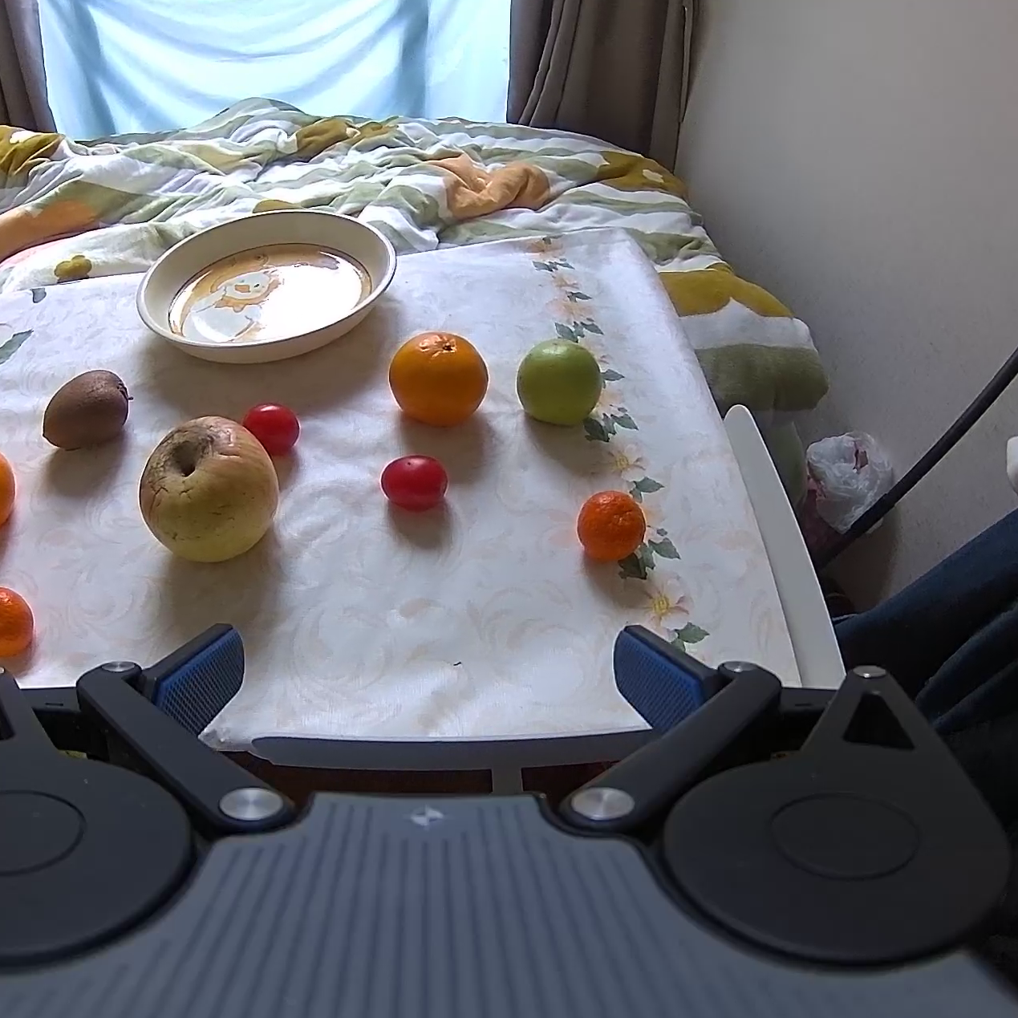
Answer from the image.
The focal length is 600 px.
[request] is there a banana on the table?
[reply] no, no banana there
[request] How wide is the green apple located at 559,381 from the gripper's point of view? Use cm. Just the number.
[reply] 5.2
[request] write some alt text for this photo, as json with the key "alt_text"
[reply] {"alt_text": "view over a dark two-fingered gripper toward a floral tablecloth with scattered fruit and a cream dish, next to a bed"}
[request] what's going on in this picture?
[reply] a gripper is facing a cloth-covered table with assorted round fruit and a shallow dish on it, with a bed and a curtained window behind.
